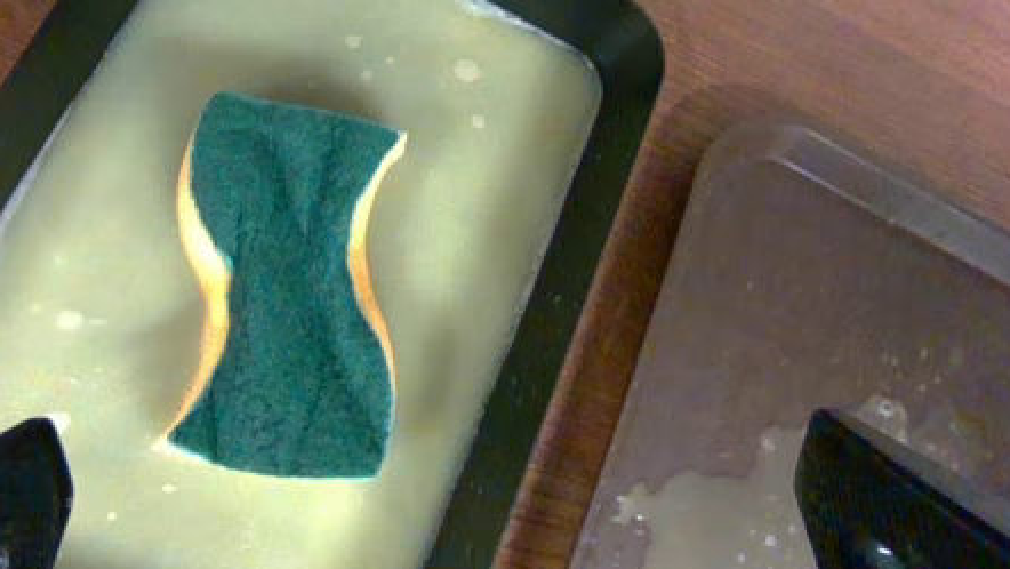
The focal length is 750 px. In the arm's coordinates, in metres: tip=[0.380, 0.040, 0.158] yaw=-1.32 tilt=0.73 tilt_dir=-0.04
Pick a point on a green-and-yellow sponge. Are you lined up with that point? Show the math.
Green-and-yellow sponge: pixel (289, 284)
Going straight down, the gripper lands at: (325, 411)
Error right in the picture ≈ -0.013 m
Error up in the picture ≈ 0.037 m
Picture right, in the arm's axes = (cos(yaw), sin(yaw)) = (cos(-1.32), sin(-1.32)) = (0.248, -0.969)
Picture up, in the arm's axes = (-sin(yaw), cos(yaw)) = (0.969, 0.248)
Move = error right × picture right + error up × picture up = -0.013 × (0.248, -0.969) + 0.037 × (0.969, 0.248) = (0.033, 0.022) m
New position = tip + move = (0.380, 0.040) + (0.033, 0.022) = (0.413, 0.062) m
Distance to move = √(0.033² + 0.022²) = 0.040 m
Lined up (within 0.02 m)? 0.040 ≥ 0.02, so no
